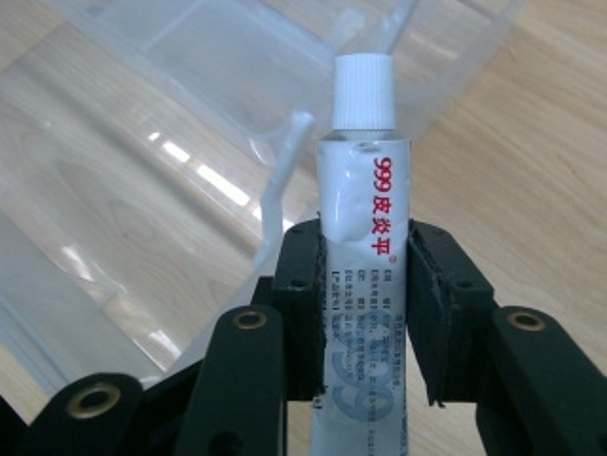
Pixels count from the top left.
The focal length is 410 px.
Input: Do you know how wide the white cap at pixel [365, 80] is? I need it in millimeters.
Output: 14 mm
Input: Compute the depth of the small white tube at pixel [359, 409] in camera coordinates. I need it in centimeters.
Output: 9.4 cm
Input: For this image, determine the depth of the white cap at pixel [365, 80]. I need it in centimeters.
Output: 9.2 cm
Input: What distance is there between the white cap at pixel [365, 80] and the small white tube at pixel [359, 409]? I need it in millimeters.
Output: 74 mm
